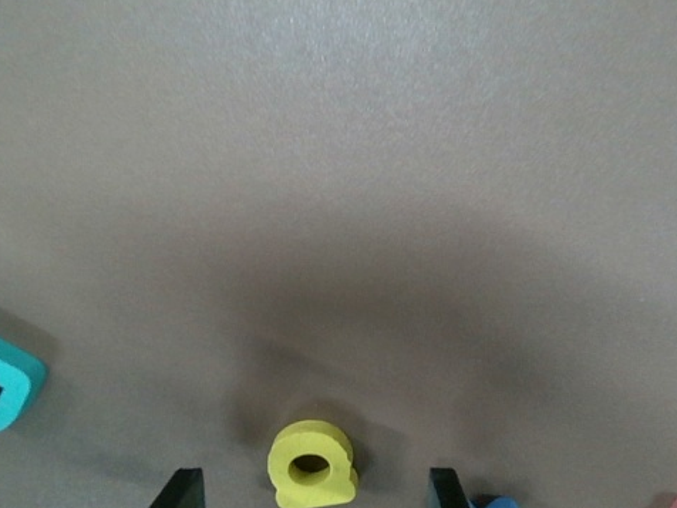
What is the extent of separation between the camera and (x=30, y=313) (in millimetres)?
158

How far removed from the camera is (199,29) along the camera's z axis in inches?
5.56

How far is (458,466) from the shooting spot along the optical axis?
0.534ft

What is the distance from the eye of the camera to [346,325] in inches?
6.11

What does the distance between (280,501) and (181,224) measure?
8.8 cm

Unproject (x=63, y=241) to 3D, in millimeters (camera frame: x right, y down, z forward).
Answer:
(-76, -3, 153)

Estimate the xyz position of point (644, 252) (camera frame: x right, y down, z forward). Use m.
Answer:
(0.083, 0.000, 0.148)

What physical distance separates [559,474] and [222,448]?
0.337 feet

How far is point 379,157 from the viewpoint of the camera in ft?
0.478

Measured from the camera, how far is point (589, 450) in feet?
0.525

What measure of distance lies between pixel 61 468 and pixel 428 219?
0.442 ft

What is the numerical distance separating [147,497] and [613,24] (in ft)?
0.613

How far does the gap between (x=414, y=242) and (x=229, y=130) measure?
0.057 m

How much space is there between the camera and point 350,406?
6.31 inches

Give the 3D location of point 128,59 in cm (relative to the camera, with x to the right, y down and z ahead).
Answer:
(-5.3, -4.9, 14.3)

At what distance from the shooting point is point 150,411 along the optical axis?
0.162 meters

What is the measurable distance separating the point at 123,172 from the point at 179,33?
3.9cm

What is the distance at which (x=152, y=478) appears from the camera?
0.548 feet
